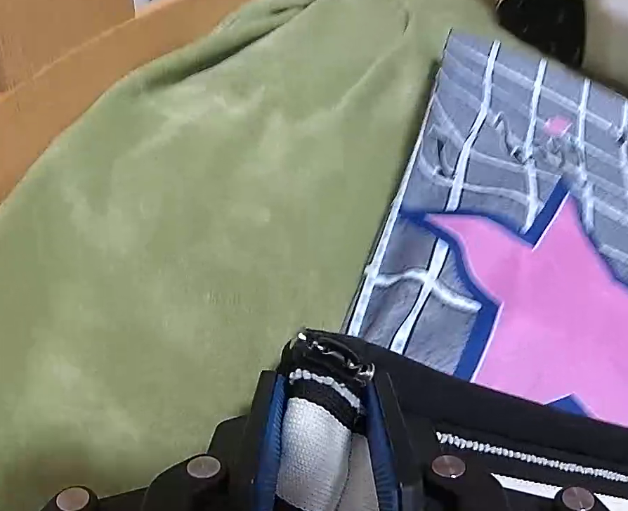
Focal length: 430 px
### In terms of depth, which comes first from the camera: the spot at <615, 1> or the green blanket at <133, 209>?
The green blanket at <133, 209>.

### What depth would a depth sensor at the camera report for the spot at <136, 242>?
17.6 cm.

